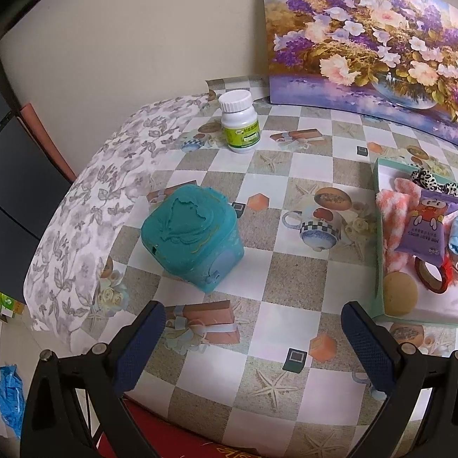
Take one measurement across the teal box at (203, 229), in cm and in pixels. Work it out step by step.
Actual size ~ 8.0 cm
Opposite edges: (165, 269), (228, 204)
Size in the image = sqrt((228 - 165)**2 + (269 - 204)**2) = 91 px
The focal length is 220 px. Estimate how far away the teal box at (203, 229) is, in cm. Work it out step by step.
Depth = focal length * actual size / size in the image = 220 * 8.0 / 91 = 19.3 cm
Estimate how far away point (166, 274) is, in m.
0.26
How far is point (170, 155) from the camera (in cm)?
38.1
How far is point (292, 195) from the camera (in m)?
0.29
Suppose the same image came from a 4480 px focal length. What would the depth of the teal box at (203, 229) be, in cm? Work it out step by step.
Depth = focal length * actual size / size in the image = 4480 * 8.0 / 91 = 393.8 cm
